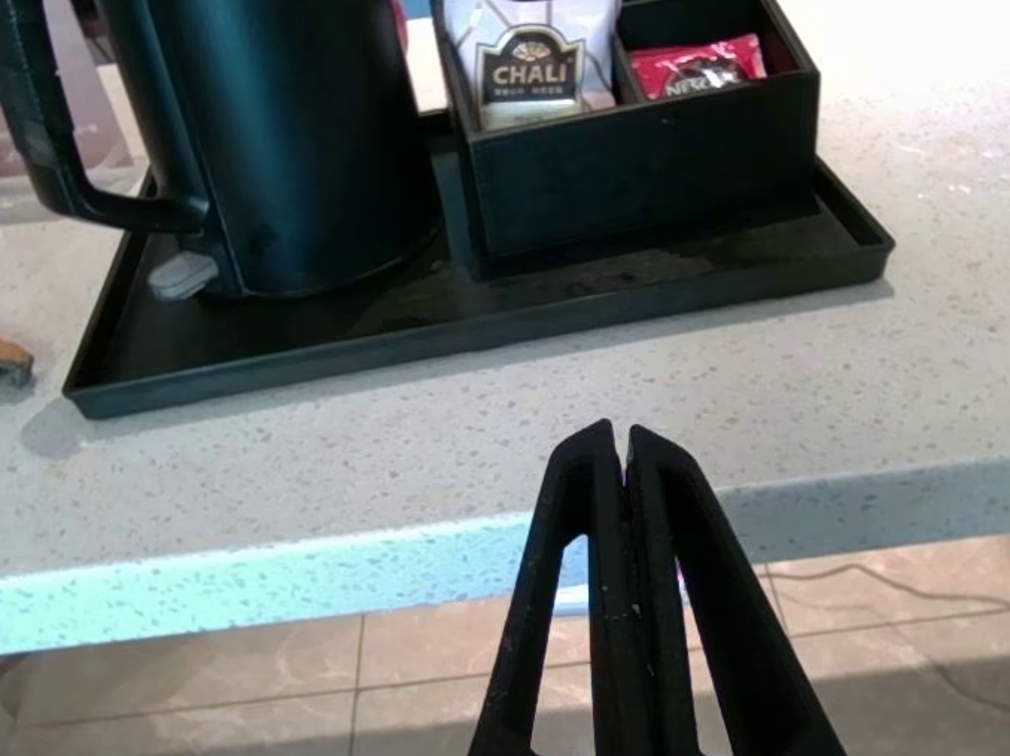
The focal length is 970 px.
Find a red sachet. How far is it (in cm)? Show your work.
Location: (718, 55)
Edge pixels: (636, 77), (760, 54)
Size in the image = √((760 − 636)² + (77 − 54)²) = 126 px
Real size ≈ 6.5 cm
Distance from the camera = focal length × real size / size in the image = 970 × 6.5 / 126 = 50.0 cm
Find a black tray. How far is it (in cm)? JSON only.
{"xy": [169, 350], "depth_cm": 45.5}
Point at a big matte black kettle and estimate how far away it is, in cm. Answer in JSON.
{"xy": [255, 40], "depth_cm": 40.2}
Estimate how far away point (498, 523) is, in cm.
35.3
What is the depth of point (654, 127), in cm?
45.2
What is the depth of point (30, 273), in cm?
53.7
